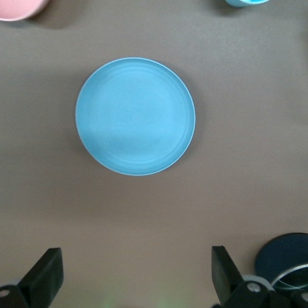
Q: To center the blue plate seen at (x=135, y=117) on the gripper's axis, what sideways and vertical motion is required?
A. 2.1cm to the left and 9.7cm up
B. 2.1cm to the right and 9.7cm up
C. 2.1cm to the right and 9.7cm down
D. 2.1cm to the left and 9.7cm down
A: A
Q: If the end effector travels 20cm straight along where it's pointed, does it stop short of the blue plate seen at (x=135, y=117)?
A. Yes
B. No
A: A
